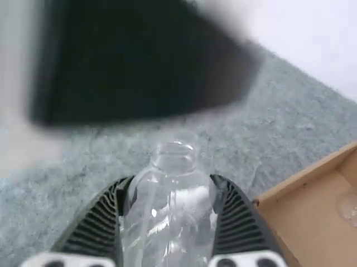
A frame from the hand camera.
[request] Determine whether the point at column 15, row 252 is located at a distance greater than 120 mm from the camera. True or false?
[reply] True
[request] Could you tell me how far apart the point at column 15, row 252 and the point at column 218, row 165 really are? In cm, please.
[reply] 20.3 cm
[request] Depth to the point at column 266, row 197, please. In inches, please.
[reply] 8.2 in
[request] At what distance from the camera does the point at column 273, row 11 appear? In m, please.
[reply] 0.425 m
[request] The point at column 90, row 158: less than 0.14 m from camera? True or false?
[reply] False
